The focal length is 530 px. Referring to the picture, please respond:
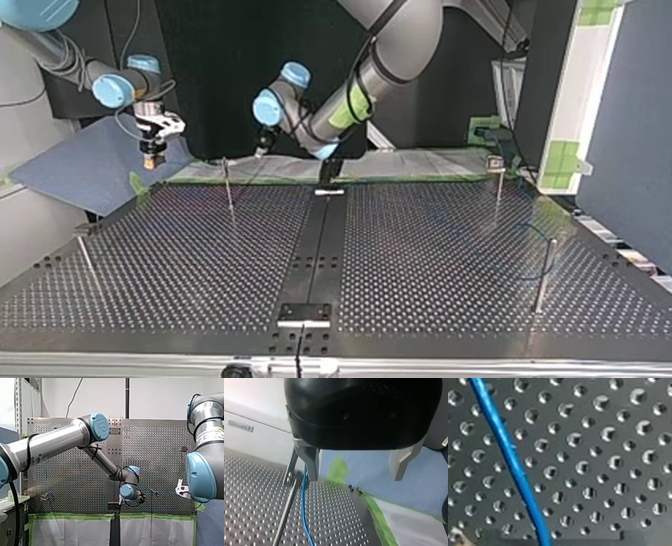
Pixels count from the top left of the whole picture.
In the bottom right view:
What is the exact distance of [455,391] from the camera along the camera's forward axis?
29.6 cm

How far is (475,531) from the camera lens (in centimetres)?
35.5

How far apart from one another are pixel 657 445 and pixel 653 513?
0.167 feet

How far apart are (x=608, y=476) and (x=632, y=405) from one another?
0.171 ft

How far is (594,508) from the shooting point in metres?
0.334

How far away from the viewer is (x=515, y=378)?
0.945 ft

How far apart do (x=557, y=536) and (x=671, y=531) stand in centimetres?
7.5

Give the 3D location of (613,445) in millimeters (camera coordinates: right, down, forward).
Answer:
(31, -10, 307)

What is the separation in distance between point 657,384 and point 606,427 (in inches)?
1.57

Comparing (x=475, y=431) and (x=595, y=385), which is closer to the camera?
(x=595, y=385)

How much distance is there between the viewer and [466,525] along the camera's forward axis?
35.4 cm

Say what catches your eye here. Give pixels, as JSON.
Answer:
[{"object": "blue cable", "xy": [489, 412]}]

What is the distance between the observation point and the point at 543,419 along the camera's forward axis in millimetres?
301

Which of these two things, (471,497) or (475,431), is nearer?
(475,431)

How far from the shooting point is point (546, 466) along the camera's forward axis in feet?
1.047

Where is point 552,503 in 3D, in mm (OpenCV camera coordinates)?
(-5, 26, 335)

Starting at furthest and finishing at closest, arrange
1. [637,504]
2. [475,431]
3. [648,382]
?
[637,504], [475,431], [648,382]

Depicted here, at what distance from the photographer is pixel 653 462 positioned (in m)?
0.311
